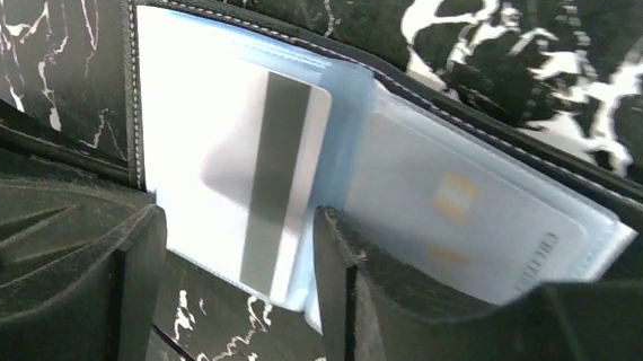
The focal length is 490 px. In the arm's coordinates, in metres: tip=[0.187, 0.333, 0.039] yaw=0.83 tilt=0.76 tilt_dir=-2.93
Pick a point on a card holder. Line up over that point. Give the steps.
Card holder: pixel (628, 237)
Spot straight below the gripper: (259, 201)
Gap right in the picture ≈ 0.093 m
Gap up in the picture ≈ 0.023 m, after correcting for the viewing angle (in raw pixels, the point is below the landing spot)
Picture right, in the arm's axes = (cos(yaw), sin(yaw)) = (cos(0.83), sin(0.83)) = (0.675, 0.738)
Picture up, in the arm's axes = (-sin(yaw), cos(yaw)) = (-0.738, 0.675)
Move = gap right × picture right + gap up × picture up = 0.093 × (0.675, 0.738) + 0.023 × (-0.738, 0.675) = (0.046, 0.084) m
Target = tip + move = (0.187, 0.333) + (0.046, 0.084) = (0.233, 0.417) m
Distance to move = √(0.046² + 0.084²) = 0.096 m
Lined up before the move (within 0.02 m)? 0.096 ≥ 0.02, so no
